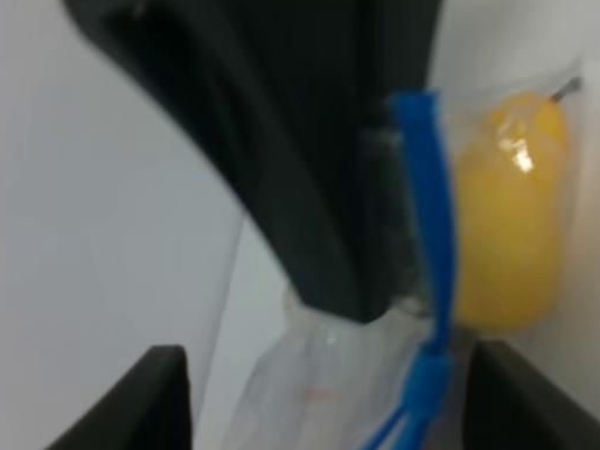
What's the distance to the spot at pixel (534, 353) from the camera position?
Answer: Approximately 26.5 cm.
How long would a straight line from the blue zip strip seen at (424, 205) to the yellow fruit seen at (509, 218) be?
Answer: Approximately 10.4 cm.
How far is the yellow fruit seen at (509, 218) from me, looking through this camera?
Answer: Approximately 20.7 cm.
